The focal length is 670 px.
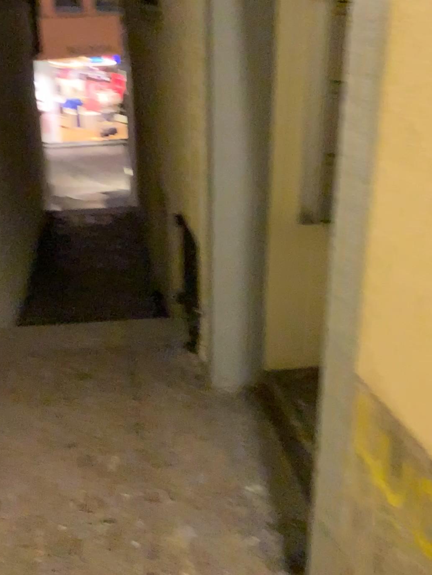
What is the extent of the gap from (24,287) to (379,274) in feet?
11.8

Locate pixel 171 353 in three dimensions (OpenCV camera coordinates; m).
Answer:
(-0.24, 0.36, 3.73)

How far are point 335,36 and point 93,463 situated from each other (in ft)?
6.65

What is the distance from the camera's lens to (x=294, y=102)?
2838mm

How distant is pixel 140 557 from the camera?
2.41 meters

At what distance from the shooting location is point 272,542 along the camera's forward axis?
2456 mm

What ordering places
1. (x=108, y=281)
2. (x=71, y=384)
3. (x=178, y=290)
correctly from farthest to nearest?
(x=108, y=281) → (x=178, y=290) → (x=71, y=384)

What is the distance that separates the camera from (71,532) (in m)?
2.53

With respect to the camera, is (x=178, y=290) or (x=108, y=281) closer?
(x=178, y=290)

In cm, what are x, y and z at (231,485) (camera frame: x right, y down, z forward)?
(6, 80, 273)

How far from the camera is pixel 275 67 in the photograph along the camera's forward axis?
9.25 feet

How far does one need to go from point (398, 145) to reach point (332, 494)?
2.92 feet

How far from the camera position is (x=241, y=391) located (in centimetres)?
338

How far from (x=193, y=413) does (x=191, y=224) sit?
933 mm

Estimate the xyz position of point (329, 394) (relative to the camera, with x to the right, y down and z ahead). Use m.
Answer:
(0.27, 0.26, 1.60)

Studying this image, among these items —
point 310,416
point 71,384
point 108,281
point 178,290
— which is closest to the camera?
point 310,416

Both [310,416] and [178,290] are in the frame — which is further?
[178,290]

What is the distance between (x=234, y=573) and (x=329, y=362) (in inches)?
44.0

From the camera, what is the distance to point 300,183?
9.72 ft

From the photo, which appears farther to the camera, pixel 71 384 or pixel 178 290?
pixel 178 290

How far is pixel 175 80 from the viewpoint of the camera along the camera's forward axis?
10.8 feet

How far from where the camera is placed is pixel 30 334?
394 cm

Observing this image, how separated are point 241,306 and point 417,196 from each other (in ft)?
7.19
